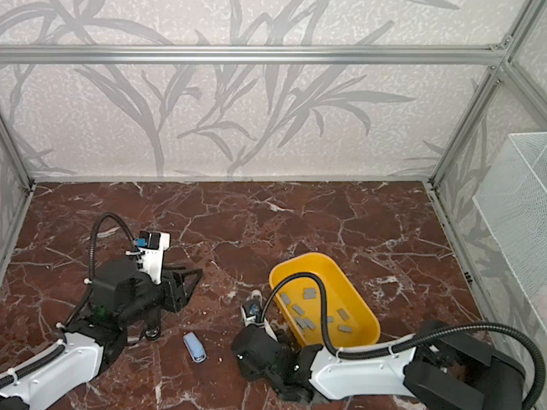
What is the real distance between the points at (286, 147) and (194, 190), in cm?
28.4
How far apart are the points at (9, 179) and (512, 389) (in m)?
1.188
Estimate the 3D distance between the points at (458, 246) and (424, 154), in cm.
27.3
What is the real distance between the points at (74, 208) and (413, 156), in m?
0.960
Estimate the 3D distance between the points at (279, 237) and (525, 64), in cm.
66.4
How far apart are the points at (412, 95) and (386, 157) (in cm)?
20.7
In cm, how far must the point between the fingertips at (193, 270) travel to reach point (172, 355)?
20.5
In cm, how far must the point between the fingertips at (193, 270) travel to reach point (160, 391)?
25.5
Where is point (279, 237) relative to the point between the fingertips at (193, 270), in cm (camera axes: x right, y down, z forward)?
21.0, -5.3, 26.6
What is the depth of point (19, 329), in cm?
95.3
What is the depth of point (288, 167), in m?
1.255
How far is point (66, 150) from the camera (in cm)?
119.2
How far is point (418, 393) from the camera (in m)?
0.481
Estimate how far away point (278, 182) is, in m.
1.242
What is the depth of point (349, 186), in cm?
122.5
